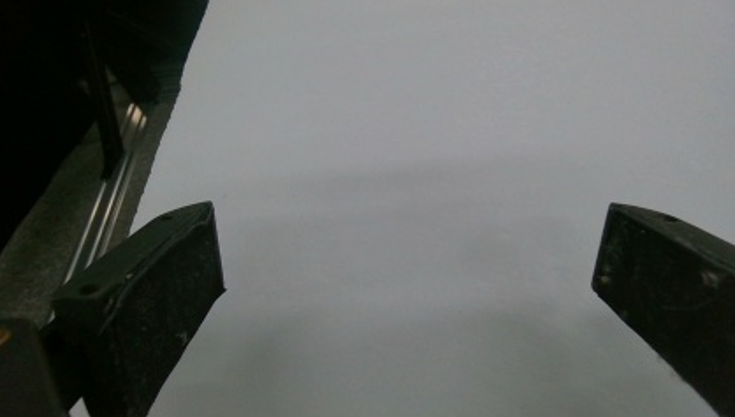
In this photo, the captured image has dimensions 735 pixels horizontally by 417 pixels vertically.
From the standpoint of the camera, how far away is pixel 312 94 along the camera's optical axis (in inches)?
7.71

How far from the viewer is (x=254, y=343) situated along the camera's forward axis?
0.128 metres

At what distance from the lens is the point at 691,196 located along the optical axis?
0.138 m

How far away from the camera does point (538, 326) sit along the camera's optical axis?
120mm

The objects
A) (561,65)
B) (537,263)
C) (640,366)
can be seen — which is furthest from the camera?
(561,65)

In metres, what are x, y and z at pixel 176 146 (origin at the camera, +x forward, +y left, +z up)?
(0.186, 0.093, 0.030)

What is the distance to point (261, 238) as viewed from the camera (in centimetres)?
15.1

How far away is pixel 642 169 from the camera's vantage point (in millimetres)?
147

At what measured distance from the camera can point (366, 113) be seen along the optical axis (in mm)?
183

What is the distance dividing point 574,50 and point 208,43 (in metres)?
0.207

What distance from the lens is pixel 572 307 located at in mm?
122

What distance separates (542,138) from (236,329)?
5.62 inches

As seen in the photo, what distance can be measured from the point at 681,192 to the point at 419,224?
0.097 meters

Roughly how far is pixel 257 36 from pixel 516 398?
0.230 m

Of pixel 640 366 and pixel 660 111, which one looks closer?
pixel 640 366

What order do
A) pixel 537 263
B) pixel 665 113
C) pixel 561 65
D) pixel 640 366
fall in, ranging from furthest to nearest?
1. pixel 561 65
2. pixel 665 113
3. pixel 537 263
4. pixel 640 366

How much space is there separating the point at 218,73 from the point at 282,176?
92 mm

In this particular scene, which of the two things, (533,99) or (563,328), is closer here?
(563,328)

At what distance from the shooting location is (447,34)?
0.690ft

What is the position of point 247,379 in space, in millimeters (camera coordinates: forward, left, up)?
(122, 39, -55)

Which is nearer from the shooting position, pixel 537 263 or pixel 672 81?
pixel 537 263

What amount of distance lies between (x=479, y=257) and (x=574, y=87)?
0.102 m

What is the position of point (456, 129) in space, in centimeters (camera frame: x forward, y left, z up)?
(17.1, -4.0, 3.5)
